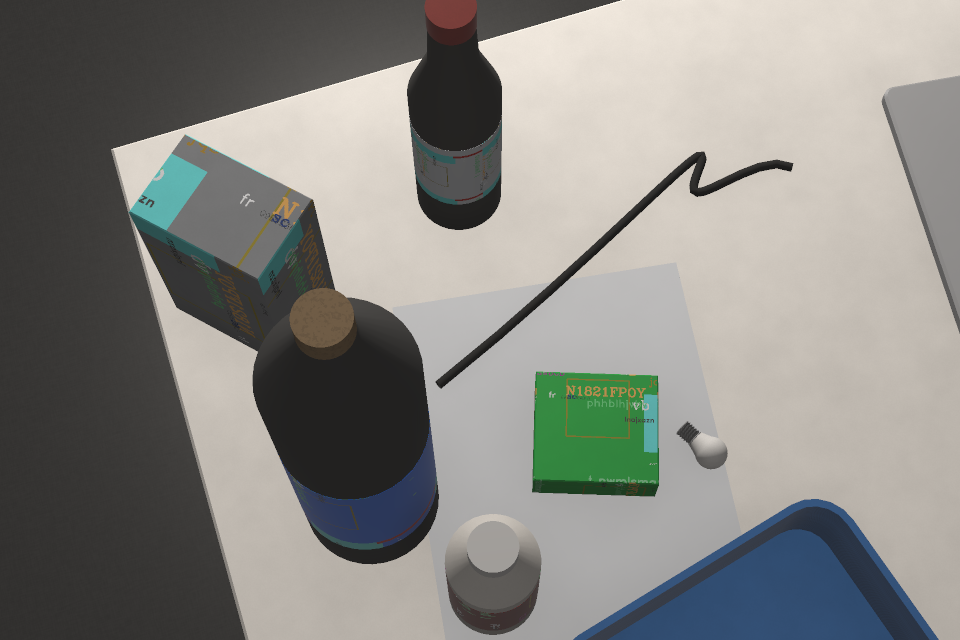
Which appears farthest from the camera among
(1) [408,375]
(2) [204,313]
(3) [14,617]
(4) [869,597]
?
(3) [14,617]

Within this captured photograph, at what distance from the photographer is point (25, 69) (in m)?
2.184

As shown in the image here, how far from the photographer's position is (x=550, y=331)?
1.027 metres

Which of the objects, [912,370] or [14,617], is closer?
[912,370]

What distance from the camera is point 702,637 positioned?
94.3 centimetres

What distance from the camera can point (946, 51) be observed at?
3.642ft

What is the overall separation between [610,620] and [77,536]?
119.0 cm

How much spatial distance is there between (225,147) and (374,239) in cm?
13.3

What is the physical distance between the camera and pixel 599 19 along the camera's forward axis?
3.685ft

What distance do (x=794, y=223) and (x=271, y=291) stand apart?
382 mm

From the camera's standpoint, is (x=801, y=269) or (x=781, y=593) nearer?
(x=781, y=593)

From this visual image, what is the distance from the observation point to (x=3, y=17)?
2218 mm

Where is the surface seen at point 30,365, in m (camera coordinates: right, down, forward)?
(-0.603, 0.061, 2.008)

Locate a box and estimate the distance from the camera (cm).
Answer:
(230, 241), 89.0 cm

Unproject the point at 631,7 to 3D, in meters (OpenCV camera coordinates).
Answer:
(0.114, -0.235, 1.127)

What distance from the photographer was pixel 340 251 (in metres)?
1.052

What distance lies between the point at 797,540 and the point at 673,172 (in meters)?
0.275

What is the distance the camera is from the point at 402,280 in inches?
41.07
